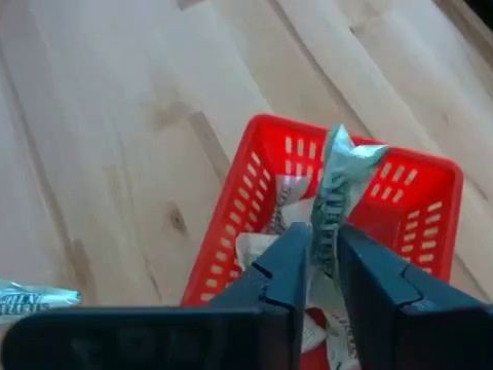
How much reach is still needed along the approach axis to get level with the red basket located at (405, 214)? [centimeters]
9.6 cm
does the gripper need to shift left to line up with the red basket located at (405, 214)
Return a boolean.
false
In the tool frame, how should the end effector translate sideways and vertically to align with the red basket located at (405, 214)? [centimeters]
right: 5.8 cm; down: 3.7 cm
